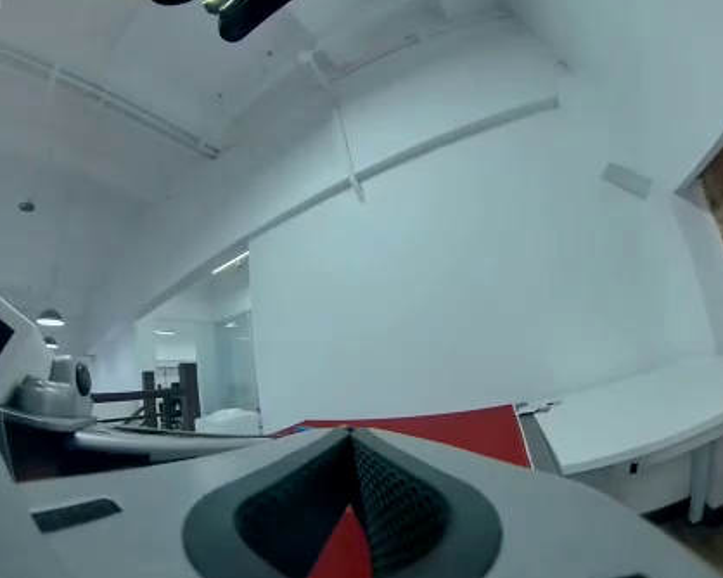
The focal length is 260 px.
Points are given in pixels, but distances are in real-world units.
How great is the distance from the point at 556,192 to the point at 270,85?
235.4cm

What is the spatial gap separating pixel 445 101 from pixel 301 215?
116.1cm

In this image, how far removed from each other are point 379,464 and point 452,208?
54.00 inches

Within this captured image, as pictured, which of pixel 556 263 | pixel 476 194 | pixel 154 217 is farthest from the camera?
pixel 154 217

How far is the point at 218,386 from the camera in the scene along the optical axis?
300.7 cm

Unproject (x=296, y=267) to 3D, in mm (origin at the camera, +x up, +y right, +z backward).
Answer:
(147, -432, -1716)

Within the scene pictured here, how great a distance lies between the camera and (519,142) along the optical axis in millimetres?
1146

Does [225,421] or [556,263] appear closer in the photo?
[556,263]

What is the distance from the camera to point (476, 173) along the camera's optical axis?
4.066ft

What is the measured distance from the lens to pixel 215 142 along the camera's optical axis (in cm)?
236.0

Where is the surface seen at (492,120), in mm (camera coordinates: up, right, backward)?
(914, 703, -1212)

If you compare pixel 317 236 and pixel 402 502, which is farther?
pixel 317 236

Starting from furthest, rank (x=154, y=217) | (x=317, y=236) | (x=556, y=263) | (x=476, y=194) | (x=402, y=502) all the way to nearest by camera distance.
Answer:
(x=154, y=217), (x=317, y=236), (x=476, y=194), (x=556, y=263), (x=402, y=502)

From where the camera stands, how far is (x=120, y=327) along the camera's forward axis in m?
3.27

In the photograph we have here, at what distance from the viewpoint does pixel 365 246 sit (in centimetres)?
148.8

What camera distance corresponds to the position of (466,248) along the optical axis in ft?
4.02

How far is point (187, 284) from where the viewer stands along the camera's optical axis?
8.347 ft

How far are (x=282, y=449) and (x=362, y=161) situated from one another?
170.1 cm

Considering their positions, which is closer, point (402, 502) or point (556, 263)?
point (402, 502)

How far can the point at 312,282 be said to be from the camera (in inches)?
64.42

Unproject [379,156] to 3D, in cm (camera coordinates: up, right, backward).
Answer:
(79.9, 11.2, -150.0)

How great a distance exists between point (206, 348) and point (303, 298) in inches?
89.73

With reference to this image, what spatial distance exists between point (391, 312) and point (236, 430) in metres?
1.13
